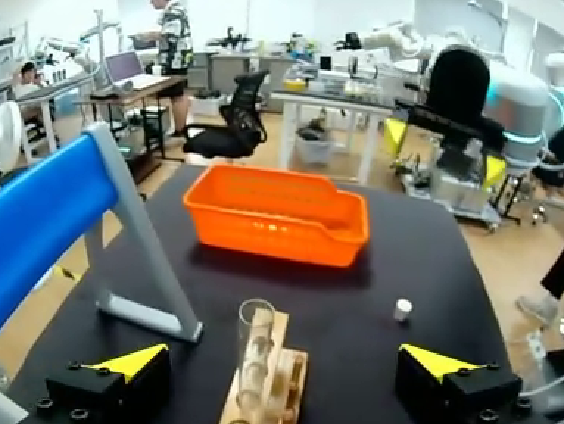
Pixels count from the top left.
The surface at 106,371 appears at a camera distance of 2.7 inches.
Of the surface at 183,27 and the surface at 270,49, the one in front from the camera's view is the surface at 183,27.
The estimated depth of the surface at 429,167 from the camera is 90.8 inches.
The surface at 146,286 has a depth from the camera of 17.1 inches.
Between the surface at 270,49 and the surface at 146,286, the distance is 164.9 inches.
